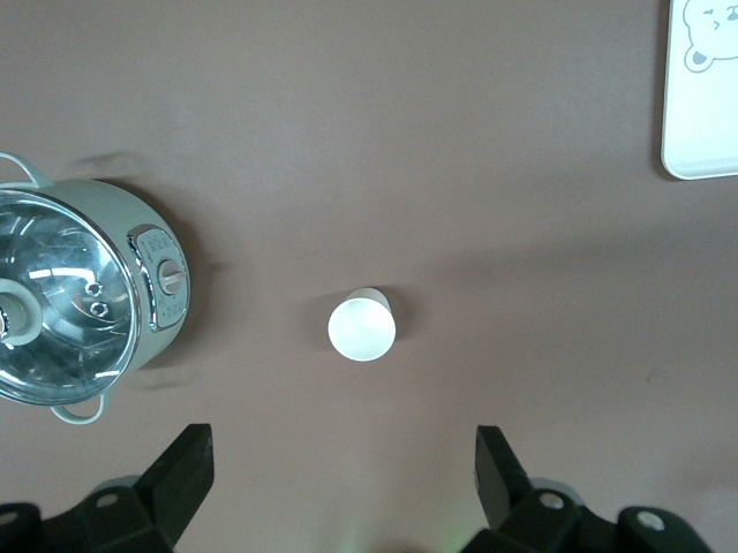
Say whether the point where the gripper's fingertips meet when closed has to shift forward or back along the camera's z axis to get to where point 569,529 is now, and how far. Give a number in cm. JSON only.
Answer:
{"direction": "back", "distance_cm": 6.9}

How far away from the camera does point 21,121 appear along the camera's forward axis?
0.557 meters

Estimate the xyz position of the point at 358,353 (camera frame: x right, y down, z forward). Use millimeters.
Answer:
(-17, 83, 517)

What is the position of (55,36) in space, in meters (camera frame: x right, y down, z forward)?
(-0.378, -0.293, 0.529)

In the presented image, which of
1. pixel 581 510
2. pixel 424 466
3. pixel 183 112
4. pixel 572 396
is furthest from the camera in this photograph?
pixel 424 466

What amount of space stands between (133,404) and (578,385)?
63.4 cm

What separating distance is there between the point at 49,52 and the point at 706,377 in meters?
0.927

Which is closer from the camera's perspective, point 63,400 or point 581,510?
point 581,510

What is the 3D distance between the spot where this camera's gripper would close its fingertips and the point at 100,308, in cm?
40.1

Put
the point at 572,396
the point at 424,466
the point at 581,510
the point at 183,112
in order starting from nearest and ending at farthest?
the point at 581,510 → the point at 183,112 → the point at 572,396 → the point at 424,466

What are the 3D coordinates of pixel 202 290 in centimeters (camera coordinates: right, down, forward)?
(-23.0, 1.3, 60.1)

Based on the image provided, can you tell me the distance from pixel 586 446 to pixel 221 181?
611 millimetres

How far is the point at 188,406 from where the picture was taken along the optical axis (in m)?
0.647

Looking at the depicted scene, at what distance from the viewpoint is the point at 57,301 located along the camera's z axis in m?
0.534

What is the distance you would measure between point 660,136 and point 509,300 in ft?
0.846

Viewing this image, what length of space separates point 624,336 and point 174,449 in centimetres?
59.4

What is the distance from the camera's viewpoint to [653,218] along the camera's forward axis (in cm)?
54.1

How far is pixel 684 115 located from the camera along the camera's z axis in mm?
508

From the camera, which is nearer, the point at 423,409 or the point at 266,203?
the point at 266,203

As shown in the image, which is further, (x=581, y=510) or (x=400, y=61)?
(x=400, y=61)

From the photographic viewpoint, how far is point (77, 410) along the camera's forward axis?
646 millimetres

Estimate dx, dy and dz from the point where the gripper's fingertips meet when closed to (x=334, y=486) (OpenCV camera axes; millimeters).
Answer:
(-46, 245, 502)

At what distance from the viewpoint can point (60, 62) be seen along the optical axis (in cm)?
53.7

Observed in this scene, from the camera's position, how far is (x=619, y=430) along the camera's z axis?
0.615 meters

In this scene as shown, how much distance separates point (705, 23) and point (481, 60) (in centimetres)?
24.0

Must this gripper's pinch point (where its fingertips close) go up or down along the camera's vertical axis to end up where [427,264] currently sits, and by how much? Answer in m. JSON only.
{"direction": "up", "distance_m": 0.084}

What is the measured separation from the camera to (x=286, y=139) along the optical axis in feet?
1.787
